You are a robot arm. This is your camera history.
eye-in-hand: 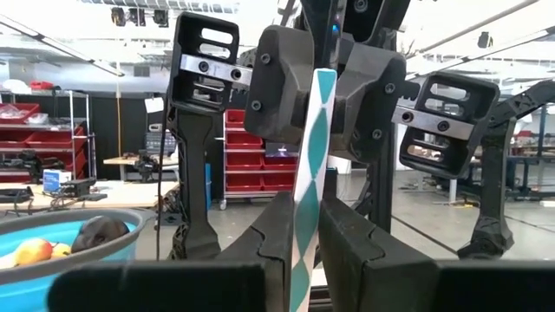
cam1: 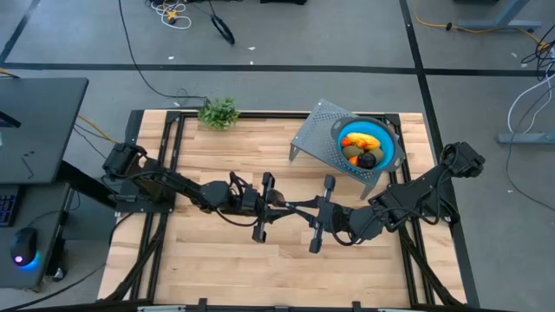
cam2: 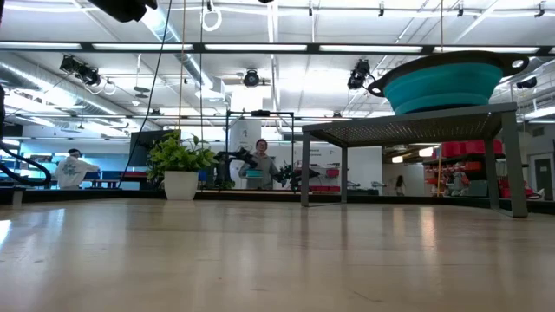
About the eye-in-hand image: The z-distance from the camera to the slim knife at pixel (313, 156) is 10 centimetres.
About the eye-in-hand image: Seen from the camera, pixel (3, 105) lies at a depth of 365 centimetres.
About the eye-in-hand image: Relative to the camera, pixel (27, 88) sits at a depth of 379 centimetres.
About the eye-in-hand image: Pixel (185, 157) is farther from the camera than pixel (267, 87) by 34 centimetres.
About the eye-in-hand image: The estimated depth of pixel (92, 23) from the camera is 386 centimetres.
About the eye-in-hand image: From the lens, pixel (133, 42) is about 434 centimetres away.
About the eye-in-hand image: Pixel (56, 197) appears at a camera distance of 164 centimetres.
